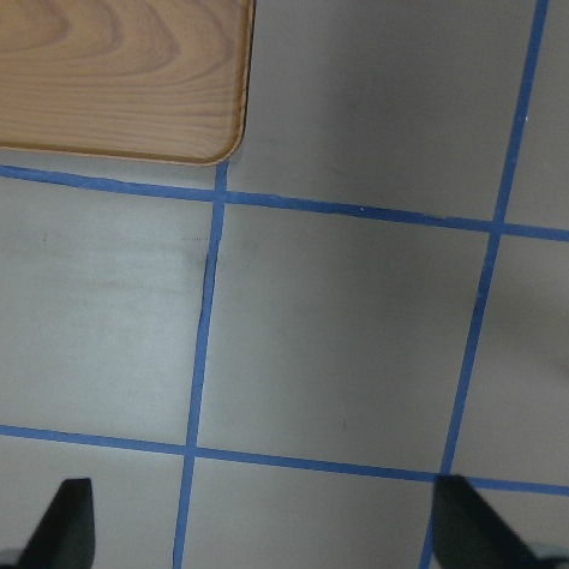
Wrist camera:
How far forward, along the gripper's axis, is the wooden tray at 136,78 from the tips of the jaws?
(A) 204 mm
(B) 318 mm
(B) 318 mm
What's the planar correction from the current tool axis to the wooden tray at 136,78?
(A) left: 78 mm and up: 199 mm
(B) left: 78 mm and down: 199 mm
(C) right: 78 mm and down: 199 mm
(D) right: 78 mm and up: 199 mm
(A) left: 78 mm and up: 199 mm
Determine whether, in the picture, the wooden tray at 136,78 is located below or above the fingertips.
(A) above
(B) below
(A) above
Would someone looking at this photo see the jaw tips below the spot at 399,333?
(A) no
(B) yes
(B) yes
